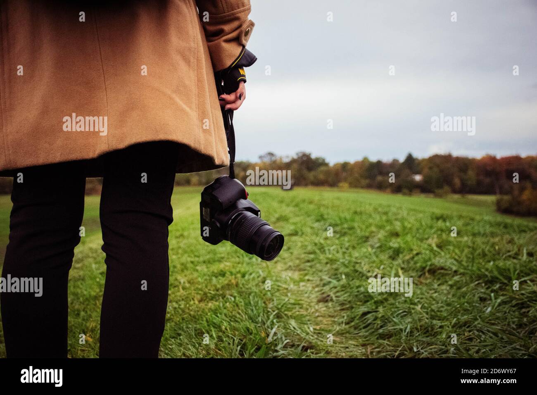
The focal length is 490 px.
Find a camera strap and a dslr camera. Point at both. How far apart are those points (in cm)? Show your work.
Camera strap: at (227, 129), depth ≈ 95.6 cm
Dslr camera: at (236, 219), depth ≈ 92.2 cm
Gap across the image ≈ 17.6 cm
Depth gap = 95.6 - 92.2 = 3.4 cm
Total distance = sqrt(gap across the image^2 + depth gap^2) = sqrt(17.6^2 + 3.4^2) = 17.9 cm
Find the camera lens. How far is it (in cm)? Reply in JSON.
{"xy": [254, 236], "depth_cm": 89.1}
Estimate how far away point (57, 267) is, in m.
0.781
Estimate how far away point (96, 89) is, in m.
0.763
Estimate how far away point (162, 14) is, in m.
0.777
